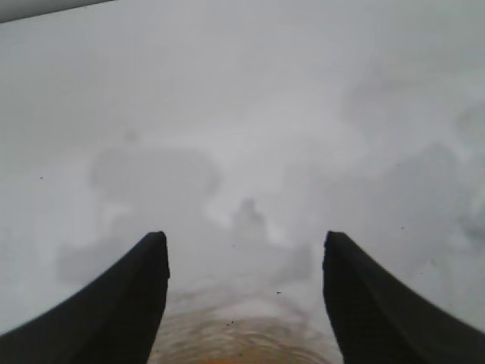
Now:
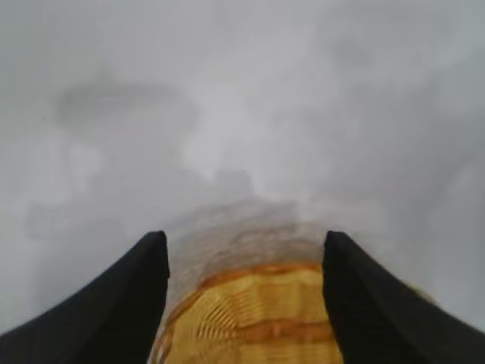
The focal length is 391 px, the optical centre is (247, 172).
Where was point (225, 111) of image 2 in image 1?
hidden
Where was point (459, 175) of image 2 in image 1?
out of view
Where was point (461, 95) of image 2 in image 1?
hidden
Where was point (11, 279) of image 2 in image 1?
out of view
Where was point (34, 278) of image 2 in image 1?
out of view
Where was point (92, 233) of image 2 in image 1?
out of view
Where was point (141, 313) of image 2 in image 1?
on the gripper
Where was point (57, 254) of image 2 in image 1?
out of view
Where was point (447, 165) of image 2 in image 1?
out of view
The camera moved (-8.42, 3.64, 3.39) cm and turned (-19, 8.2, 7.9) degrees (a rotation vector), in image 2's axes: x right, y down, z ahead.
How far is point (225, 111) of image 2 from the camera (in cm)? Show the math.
Match in image 1: hidden, so can't triangulate
Estimated depth ~ 25.2 cm
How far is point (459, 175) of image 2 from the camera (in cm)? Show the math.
Match in image 1: out of view, so can't triangulate
Estimated depth ~ 28.9 cm
